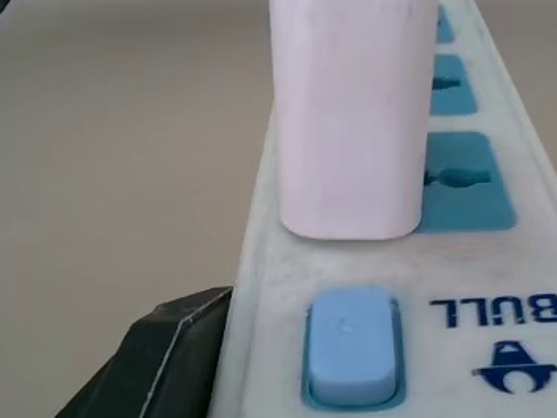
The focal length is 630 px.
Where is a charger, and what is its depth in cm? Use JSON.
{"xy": [349, 53], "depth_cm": 7.7}
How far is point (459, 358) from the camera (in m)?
0.078
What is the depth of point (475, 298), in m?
0.085
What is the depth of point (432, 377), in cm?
7.5
